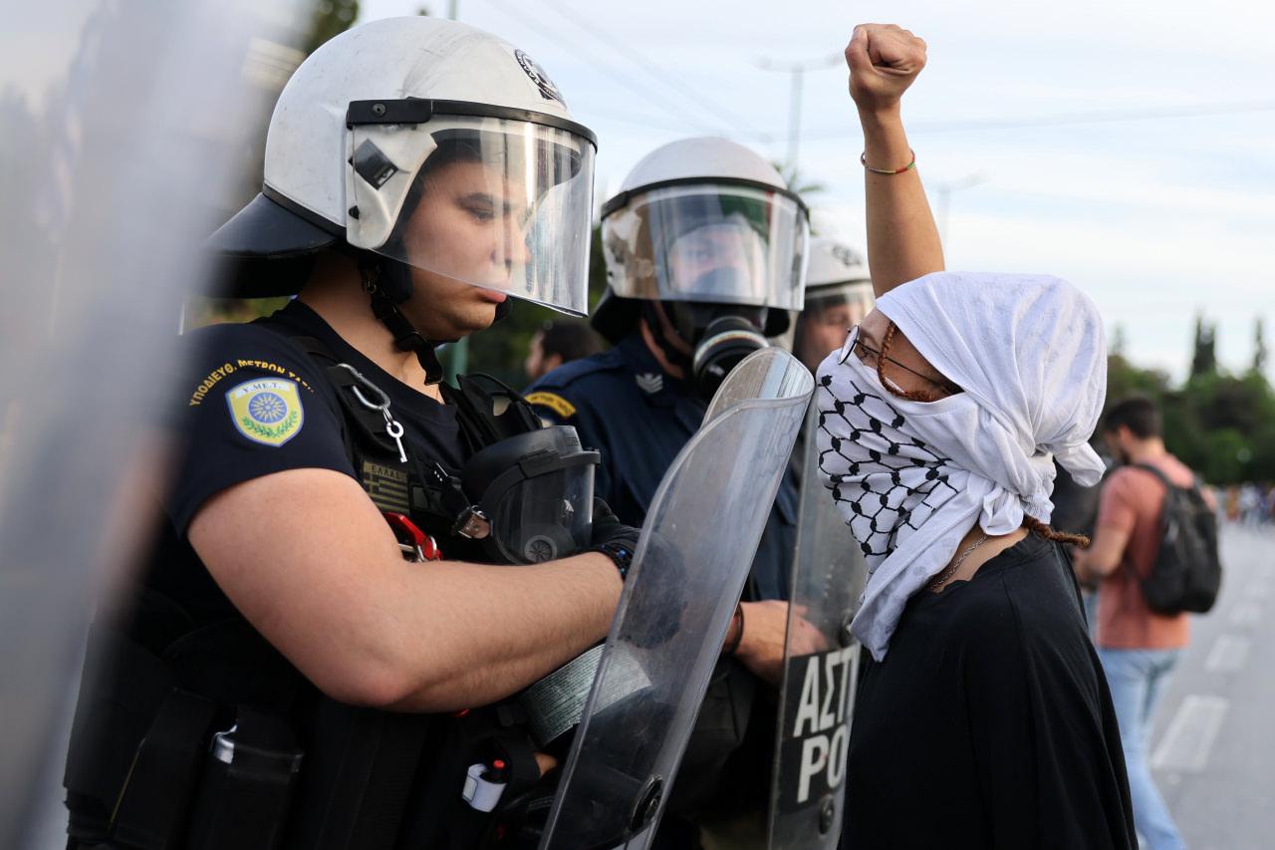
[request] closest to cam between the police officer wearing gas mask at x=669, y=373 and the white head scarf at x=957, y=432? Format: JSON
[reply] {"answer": "white head scarf"}
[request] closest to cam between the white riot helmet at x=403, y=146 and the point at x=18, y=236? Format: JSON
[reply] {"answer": "point at x=18, y=236"}
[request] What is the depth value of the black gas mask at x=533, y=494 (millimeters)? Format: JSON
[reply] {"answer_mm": 2063}
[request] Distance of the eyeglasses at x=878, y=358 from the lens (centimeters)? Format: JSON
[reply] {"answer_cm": 213.7}
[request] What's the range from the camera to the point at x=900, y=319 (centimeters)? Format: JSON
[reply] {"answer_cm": 209.4}
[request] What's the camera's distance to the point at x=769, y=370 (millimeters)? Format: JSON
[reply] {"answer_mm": 2165}
